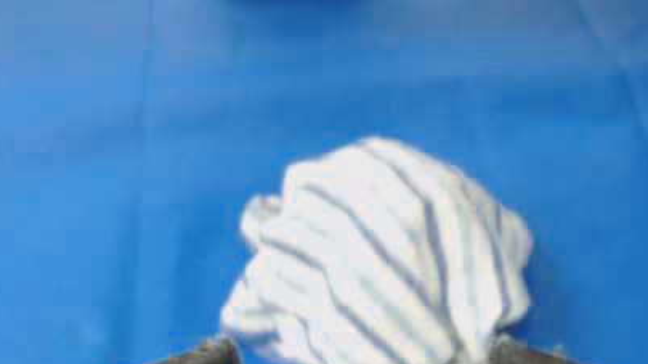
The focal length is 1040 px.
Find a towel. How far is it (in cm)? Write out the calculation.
Pixel: (379, 286)
Edges: (254, 253), (523, 315)
Span in pixels = √((523 - 254)² + (315 - 253)²) = 276 px
Actual span ≈ 11.4 cm
Depth = focal length · actual span / span in pixels = 1040 · 11.4 / 276 = 43.0 cm
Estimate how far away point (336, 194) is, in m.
0.418
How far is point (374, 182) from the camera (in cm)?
41.3
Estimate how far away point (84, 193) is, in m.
0.547
